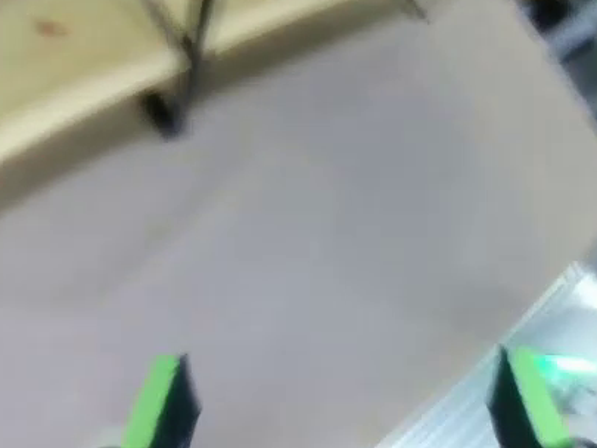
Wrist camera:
What distance is point (92, 84) from the camera at?
roughly 0.412 m
Is the gap between the camera and point (510, 273) smaller than 0.3 m?
no
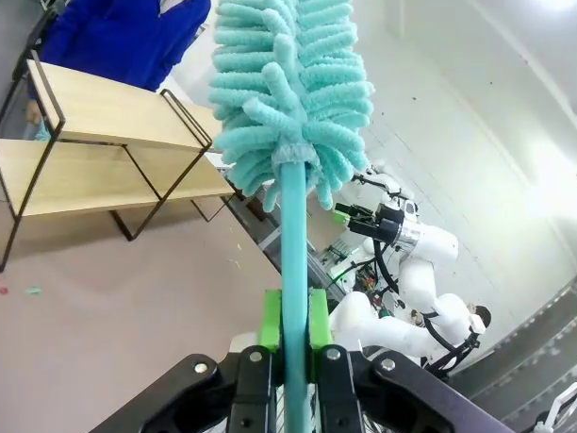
What distance is point (484, 22) from the camera at?
roughly 1.815 m
Is the gap between the camera and point (498, 254) smaller than 2 m?
no
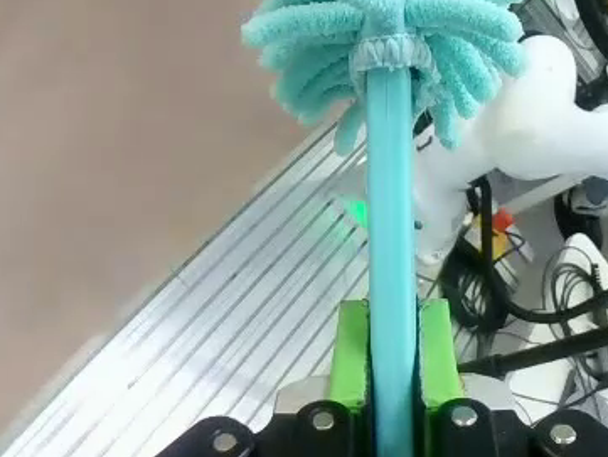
What distance is point (258, 351) from the camera at?
roughly 0.863 m
Is the gap between the camera and point (305, 370) smaller than 2 m?
yes
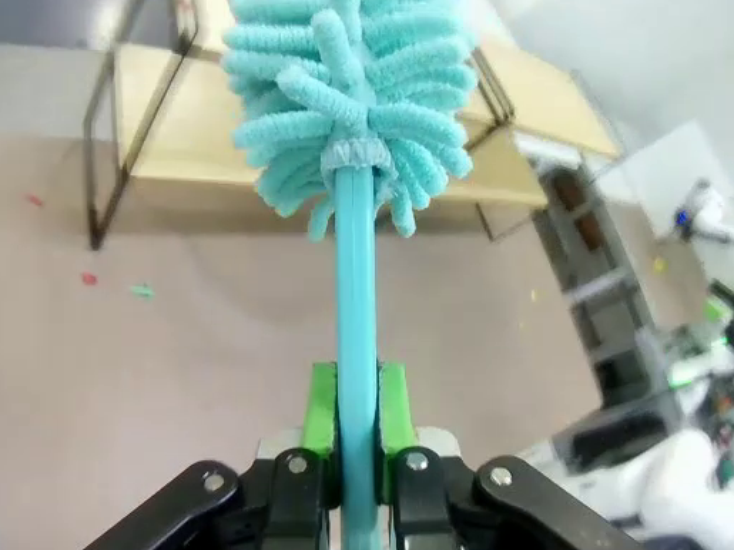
What distance is point (328, 60) from the camera at?
roughly 0.119 m
Is the gap between the camera and point (285, 131) smaller than 0.2 m?
yes
